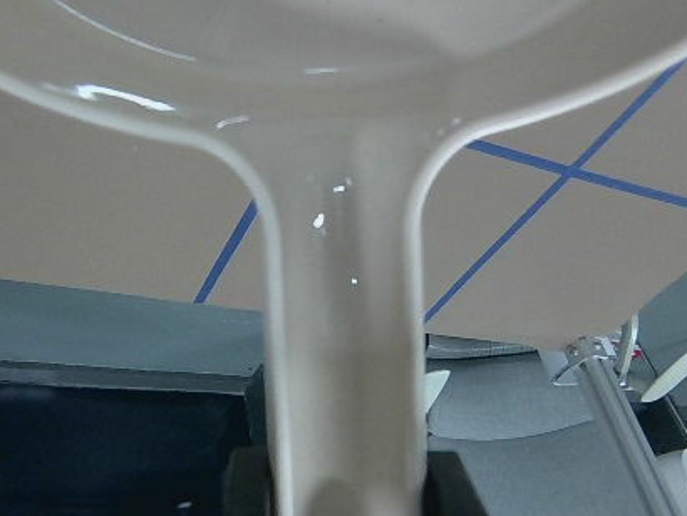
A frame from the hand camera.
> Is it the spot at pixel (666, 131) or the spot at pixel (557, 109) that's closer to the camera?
the spot at pixel (557, 109)
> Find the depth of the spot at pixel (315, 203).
roughly 148 millimeters
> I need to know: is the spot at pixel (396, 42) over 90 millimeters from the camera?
yes
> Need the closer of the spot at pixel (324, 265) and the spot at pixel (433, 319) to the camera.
the spot at pixel (324, 265)
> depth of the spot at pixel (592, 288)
roughly 814 millimeters
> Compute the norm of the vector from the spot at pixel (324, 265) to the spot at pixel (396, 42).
roughly 76 millimeters
